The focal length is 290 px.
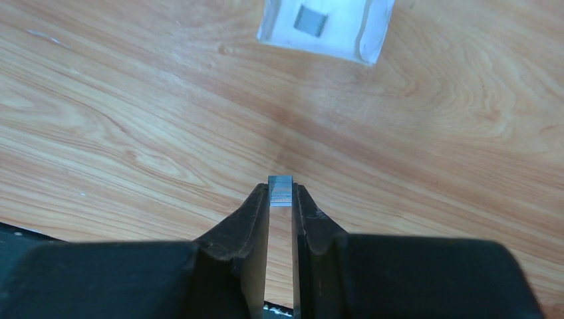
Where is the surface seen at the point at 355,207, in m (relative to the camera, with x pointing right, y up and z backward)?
(0.046, -0.030, -0.172)

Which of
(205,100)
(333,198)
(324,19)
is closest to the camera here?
(324,19)

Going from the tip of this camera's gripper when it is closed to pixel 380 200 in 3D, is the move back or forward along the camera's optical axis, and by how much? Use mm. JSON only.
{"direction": "forward", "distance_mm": 21}

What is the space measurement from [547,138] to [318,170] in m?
0.128

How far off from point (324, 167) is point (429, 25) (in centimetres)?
8.7

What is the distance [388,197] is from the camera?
17.0 cm

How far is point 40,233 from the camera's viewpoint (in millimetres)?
175

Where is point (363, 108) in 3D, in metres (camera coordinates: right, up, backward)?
(0.044, 0.026, -0.149)

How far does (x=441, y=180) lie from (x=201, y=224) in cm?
14.6

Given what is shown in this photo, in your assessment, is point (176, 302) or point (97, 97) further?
point (97, 97)

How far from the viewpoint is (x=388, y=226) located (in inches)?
7.00

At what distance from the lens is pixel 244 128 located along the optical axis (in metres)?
0.152

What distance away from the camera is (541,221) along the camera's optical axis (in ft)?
0.585

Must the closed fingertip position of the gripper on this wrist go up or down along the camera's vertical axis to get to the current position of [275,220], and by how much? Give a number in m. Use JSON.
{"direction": "down", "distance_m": 0.020}

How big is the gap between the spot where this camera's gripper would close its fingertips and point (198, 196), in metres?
0.045

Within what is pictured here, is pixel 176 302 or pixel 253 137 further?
pixel 253 137

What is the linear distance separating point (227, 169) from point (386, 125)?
0.091 m

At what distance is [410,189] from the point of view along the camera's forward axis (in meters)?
0.168

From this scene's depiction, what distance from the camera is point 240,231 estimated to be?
86 millimetres

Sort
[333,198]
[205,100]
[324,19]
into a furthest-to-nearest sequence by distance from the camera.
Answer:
[333,198] > [205,100] > [324,19]

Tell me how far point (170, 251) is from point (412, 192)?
6.45 inches

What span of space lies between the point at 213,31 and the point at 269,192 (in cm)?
8.2

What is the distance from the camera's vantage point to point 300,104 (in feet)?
0.484

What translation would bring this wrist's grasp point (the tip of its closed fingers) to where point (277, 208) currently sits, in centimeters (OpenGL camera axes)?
(0.5, -1.2, -2.2)

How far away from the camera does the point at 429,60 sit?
140 mm

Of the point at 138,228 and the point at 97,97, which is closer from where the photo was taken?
the point at 97,97

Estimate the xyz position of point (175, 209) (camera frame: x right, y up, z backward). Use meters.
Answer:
(-0.062, -0.031, -0.170)
